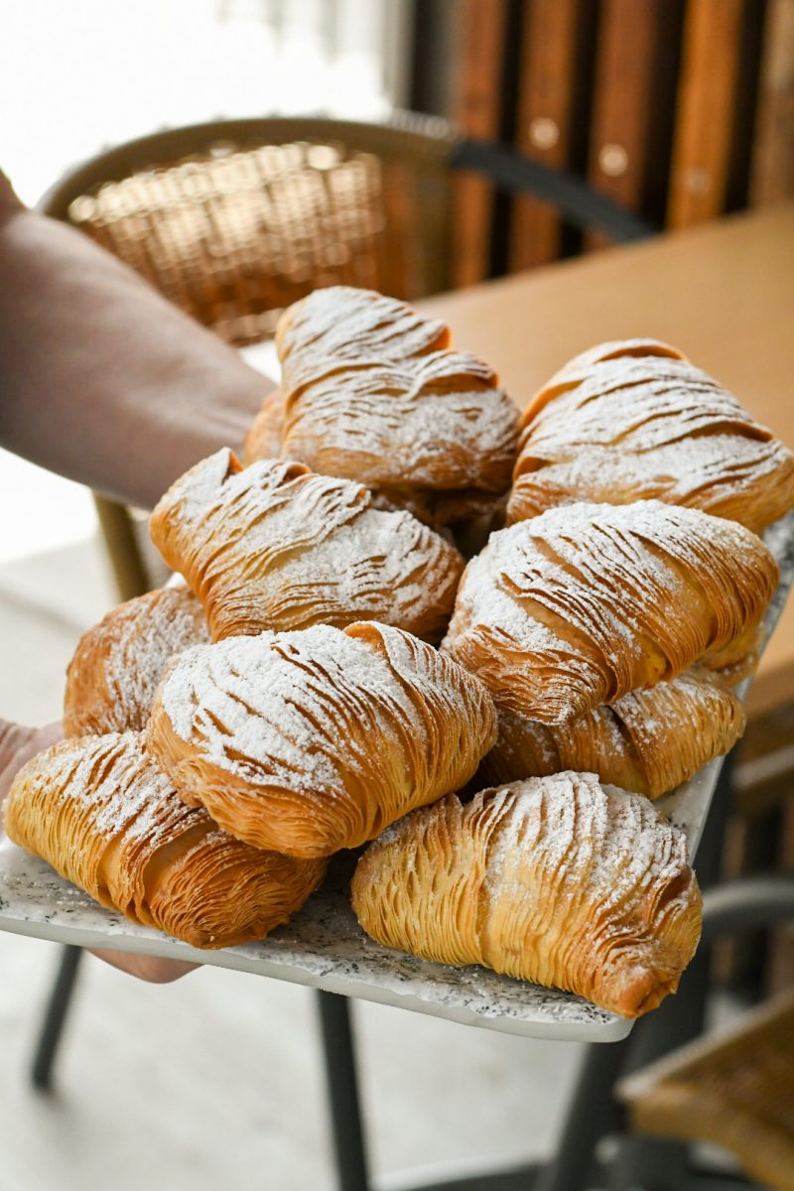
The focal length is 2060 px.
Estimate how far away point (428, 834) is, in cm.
99.7
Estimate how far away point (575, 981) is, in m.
0.968
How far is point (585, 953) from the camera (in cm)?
96.6
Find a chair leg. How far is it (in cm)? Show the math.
Position in the image: (55, 1018)
Endpoints: (37, 1088), (72, 947)
Apparent span = √((72 - 37)² + (1088 - 947)²) = 145 px
True span ≈ 13.0 cm
Depth = focal length × true span / apparent span = 2060 × 13.0 / 145 = 184.7 cm
